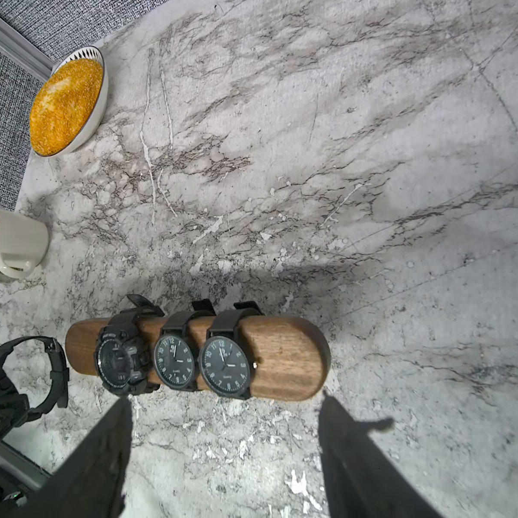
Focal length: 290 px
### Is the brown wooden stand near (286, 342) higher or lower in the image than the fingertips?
higher

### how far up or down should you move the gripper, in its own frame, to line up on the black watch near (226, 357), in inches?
down 2.5 inches

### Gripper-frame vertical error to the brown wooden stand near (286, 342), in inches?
down 1.8 inches

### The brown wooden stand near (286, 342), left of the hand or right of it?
right

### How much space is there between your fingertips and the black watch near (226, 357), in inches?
approx. 4.3 inches

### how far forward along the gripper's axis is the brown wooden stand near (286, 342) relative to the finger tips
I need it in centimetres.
approx. 8.3 centimetres

